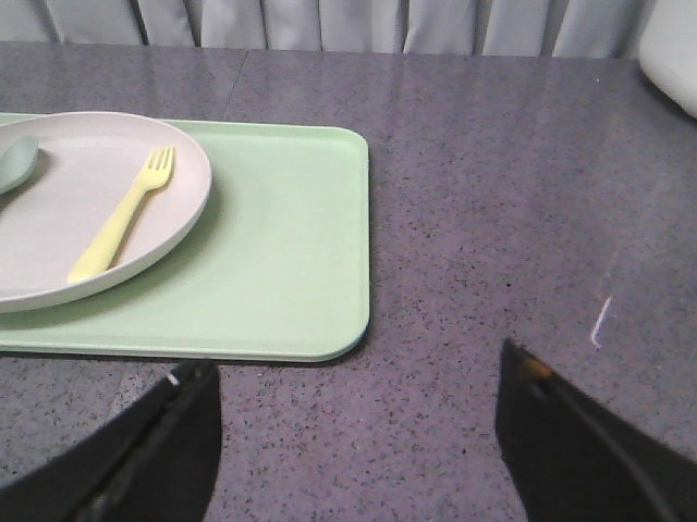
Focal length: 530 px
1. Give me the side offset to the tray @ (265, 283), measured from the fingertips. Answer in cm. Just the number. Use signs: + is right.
-5.7
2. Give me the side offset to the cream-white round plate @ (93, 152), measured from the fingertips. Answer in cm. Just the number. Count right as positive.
-22.2
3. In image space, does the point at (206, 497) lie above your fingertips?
no
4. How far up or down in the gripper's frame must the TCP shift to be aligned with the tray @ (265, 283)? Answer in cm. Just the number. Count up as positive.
-7.4
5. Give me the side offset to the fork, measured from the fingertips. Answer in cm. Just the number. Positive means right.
-16.7
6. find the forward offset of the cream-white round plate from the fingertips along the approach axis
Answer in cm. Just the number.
36.4
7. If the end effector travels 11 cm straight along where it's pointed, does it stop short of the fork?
yes
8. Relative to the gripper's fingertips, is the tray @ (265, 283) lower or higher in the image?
higher
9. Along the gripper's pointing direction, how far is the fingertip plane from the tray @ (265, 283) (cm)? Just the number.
22.4
